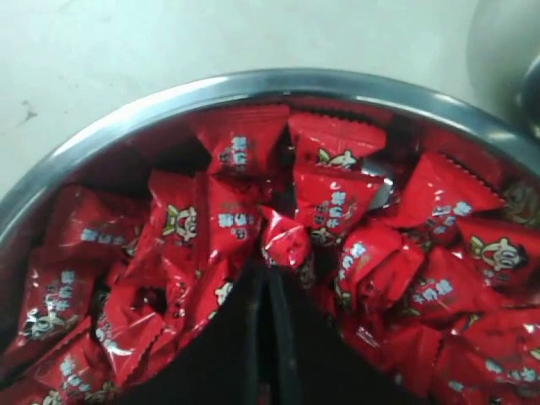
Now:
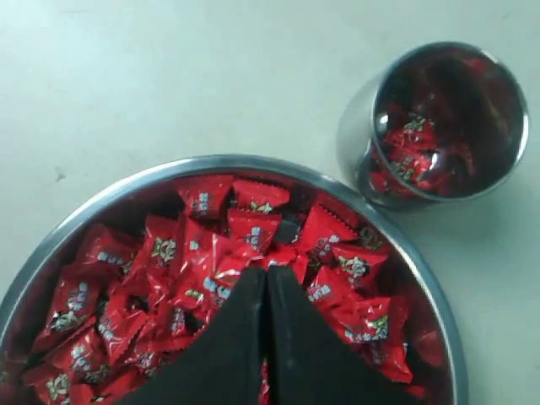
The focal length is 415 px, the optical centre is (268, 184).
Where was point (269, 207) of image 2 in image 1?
[351, 159]
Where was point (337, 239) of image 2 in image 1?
[467, 208]
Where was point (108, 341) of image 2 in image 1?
[110, 353]
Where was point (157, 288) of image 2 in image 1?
[178, 280]
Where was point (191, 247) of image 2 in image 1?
[222, 223]
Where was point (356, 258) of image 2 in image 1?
[504, 242]
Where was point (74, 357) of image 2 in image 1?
[64, 374]
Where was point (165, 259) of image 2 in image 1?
[186, 237]
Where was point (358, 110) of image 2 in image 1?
out of view
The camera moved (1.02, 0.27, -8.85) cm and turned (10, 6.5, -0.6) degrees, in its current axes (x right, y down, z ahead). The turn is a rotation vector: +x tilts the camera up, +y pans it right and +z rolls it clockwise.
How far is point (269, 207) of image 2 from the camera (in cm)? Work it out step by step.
Same point in image 1: (351, 159)
Lens distortion: small
Corrected for the turn = (351, 159) rotated by (-10, -6.5, 0.6) degrees = (303, 232)
Parallax in x = 303 − 269 = 34 px
Pixels from centre = 303 − 268 = 35 px
Depth = (focal length × move right − pixels from centre × move ahead) ÷ parallax = (415 × 1.02 − 35 × (-8.85)) ÷ 34 = (423.3 − (-309.75)) ÷ 34 = 733.05 ÷ 34 = 21.6 cm
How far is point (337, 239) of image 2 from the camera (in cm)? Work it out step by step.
Same point in image 1: (467, 208)
Lens distortion: small
Corrected for the turn = (467, 208) rotated by (-10, -6.5, 0.6) degrees = (415, 281)
Parallax in x = 415 − 337 = 78 px
Pixels from centre = 415 − 268 = 147 px
Depth = (focal length × move right − pixels from centre × move ahead) ÷ parallax = (415 × 1.02 − 147 × (-8.85)) ÷ 78 = (423.3 − (-1300.95)) ÷ 78 = 1724.25 ÷ 78 = 22.1 cm
